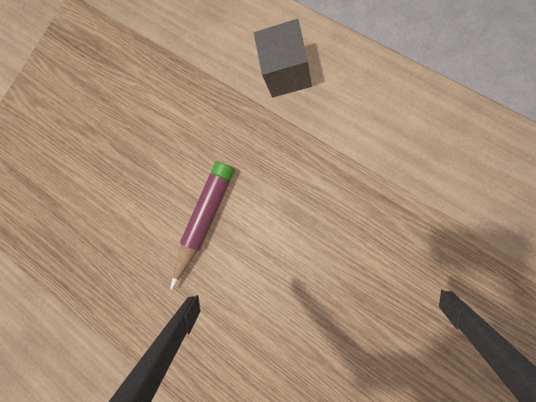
The straight-line distance between the gripper tips and the block is 17.4 cm.
Considering point 308,270 and the marker, the one nearest the gripper tips turns out to be point 308,270.
Point 33,338 is positioned to the gripper's left.
The side-to-side move that centers the gripper on point 137,29 is 15.9 cm to the left.
The TCP, moving up or down in the tool frame to center on point 33,338, needs to go 10.8 cm down.
